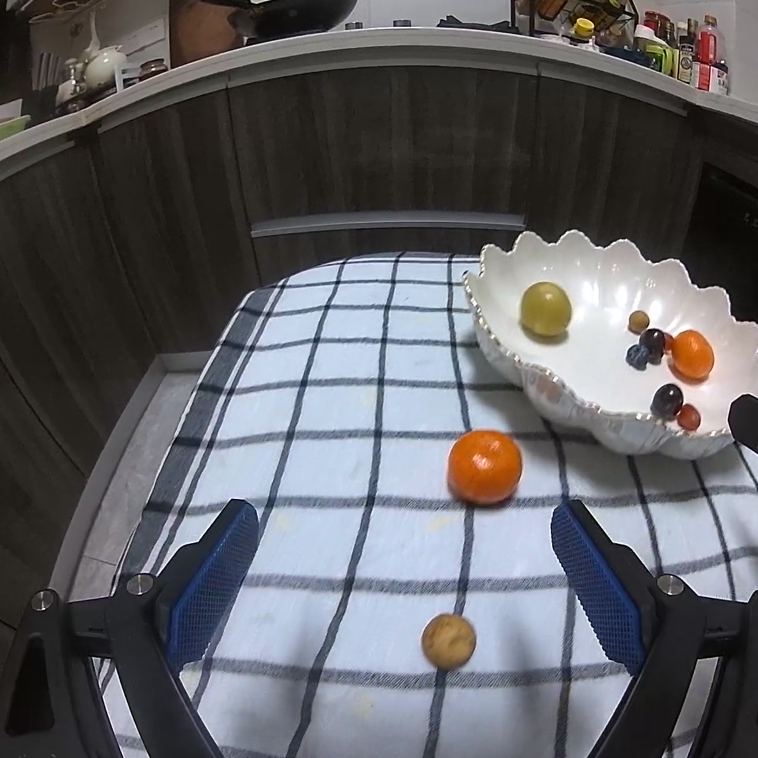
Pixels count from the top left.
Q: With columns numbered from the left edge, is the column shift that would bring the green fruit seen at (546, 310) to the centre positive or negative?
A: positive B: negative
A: B
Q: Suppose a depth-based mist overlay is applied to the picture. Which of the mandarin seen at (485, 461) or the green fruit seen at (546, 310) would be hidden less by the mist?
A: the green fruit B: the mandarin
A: B
